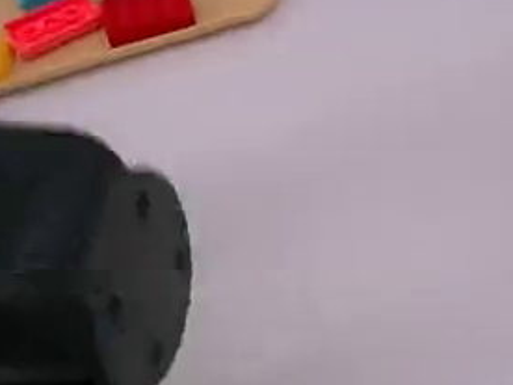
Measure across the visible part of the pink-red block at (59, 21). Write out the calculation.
Physical size ~ 6.5 cm
Edges: (12, 44), (96, 4)
Size in the image = sqrt((96 - 12)**2 + (44 - 4)**2) = 93 px
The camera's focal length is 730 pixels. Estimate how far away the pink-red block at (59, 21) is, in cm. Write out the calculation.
Distance from the camera = focal length * physical size / size in the image = 730 * 6.5 / 93 = 51.0 cm
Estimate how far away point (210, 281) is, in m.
0.438
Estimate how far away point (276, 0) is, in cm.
54.7
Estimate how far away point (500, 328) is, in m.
0.429
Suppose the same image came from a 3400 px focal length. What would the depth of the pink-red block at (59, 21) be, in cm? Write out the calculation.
Distance from the camera = focal length * physical size / size in the image = 3400 * 6.5 / 93 = 237.6 cm
